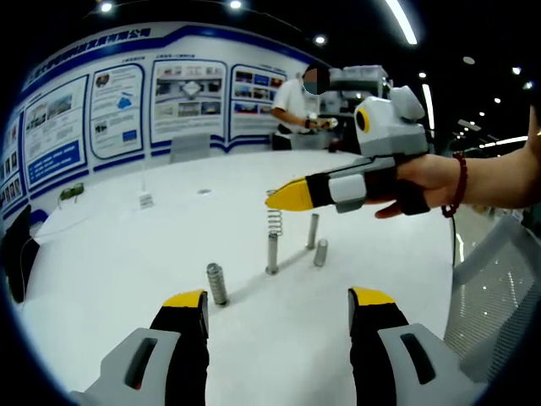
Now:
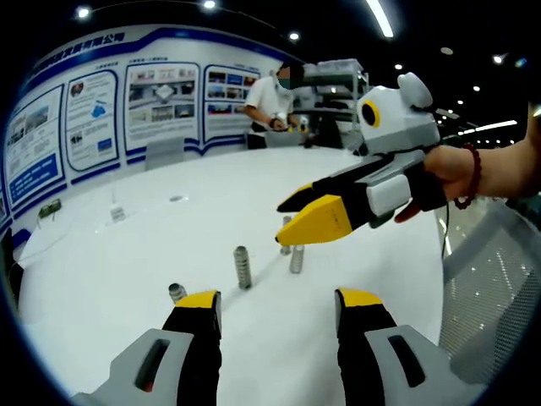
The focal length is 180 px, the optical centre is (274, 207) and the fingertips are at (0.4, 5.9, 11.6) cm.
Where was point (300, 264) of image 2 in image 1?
[324, 259]
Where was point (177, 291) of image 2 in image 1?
[214, 271]
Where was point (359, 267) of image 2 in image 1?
[377, 266]
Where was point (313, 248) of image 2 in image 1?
[336, 245]
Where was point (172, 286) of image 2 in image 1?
[210, 266]
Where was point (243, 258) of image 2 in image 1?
[274, 245]
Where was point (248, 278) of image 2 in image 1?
[274, 264]
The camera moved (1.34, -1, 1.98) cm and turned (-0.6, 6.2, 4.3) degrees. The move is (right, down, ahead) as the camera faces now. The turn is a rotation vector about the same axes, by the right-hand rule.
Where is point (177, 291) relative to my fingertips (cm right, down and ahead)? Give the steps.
Same point in image 1: (214, 271)
Lens distortion: too large to triangulate
Depth ≈ 12.2 cm
Right of the camera ≈ -8.2 cm
Down from the camera ≈ 7.0 cm
Offset = (right, down, depth) − fingertips = (-8.2, 7.0, 12.2) − (0.4, 5.9, 11.6) = (-8.6, 1.1, 0.6) cm
Would closing now pinch that exact spot? no
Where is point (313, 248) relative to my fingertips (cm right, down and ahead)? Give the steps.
Same point in image 1: (336, 245)
Lens distortion: too large to triangulate
Depth ≈ 27.1 cm
Right of the camera ≈ 6.0 cm
Down from the camera ≈ 6.4 cm
Offset = (right, down, depth) − fingertips = (6.0, 6.4, 27.1) − (0.4, 5.9, 11.6) = (5.6, 0.5, 15.5) cm
Would closing now pinch that exact spot? no
